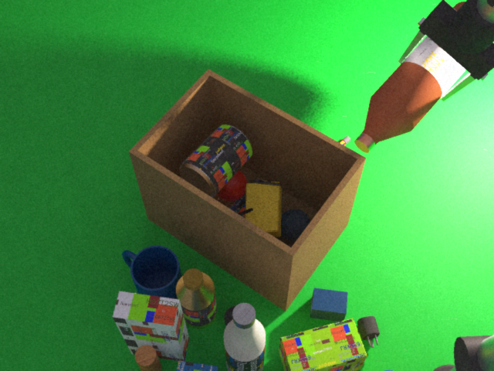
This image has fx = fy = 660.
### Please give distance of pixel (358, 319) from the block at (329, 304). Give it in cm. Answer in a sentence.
A string stretched from pixel (358, 319) to the block at (329, 304) would measure 5.6 centimeters.

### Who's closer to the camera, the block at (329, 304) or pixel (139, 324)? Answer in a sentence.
When the block at (329, 304) and pixel (139, 324) are compared by distance to the camera, the closer is pixel (139, 324).

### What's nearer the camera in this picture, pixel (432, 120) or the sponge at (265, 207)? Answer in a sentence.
Weighing pixel (432, 120) against the sponge at (265, 207) for camera distance, the nearer is the sponge at (265, 207).

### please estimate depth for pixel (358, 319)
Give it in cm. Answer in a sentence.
The estimated depth of pixel (358, 319) from the camera is 107.2 centimeters.

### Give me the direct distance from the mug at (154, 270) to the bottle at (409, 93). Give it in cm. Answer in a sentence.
Going straight from the mug at (154, 270) to the bottle at (409, 93) covers 51.5 centimeters.

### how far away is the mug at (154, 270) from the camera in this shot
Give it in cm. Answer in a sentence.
The range from the camera to the mug at (154, 270) is 112.4 centimeters.

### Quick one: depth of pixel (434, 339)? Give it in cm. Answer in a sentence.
From where the picture was taken, pixel (434, 339) is about 107.5 centimeters away.

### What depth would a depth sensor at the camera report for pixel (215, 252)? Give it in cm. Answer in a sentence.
The distance from the camera to pixel (215, 252) is 109.7 centimeters.

